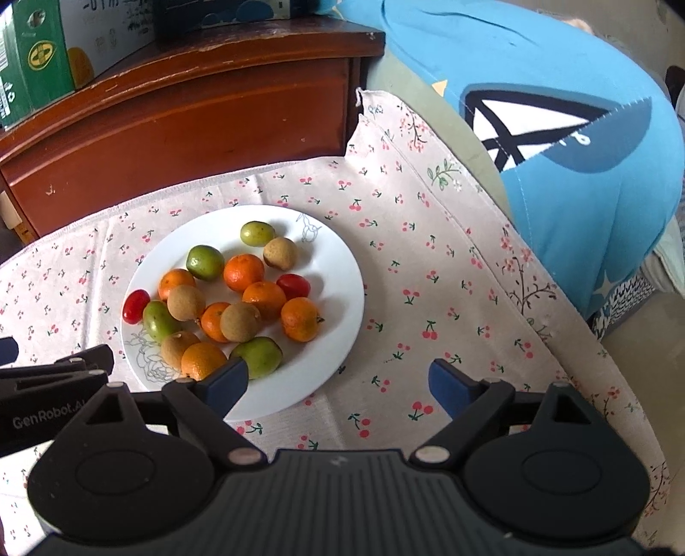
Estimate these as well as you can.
<question>checking depth order, point (448,335) or point (302,127) nearer the camera? Answer in a sentence.</question>
<answer>From the camera's viewpoint, the closer of point (448,335) and point (302,127) is point (448,335).</answer>
<question>Estimate the distance that separates point (471,316) and point (266,287). Answer in a sentence.</question>
<answer>Measured point to point, point (471,316) and point (266,287) are 16.9 centimeters apart.</answer>
<question>Camera distance of point (471,316)? Answer in a sentence.</question>
<answer>Point (471,316) appears at a camera distance of 25.3 centimeters.</answer>
<question>I need the actual distance from point (374,156) to point (553,266), not the on-screen one. Answer in a sentence.</question>
<answer>Between point (374,156) and point (553,266), the distance is 24.0 centimeters.</answer>
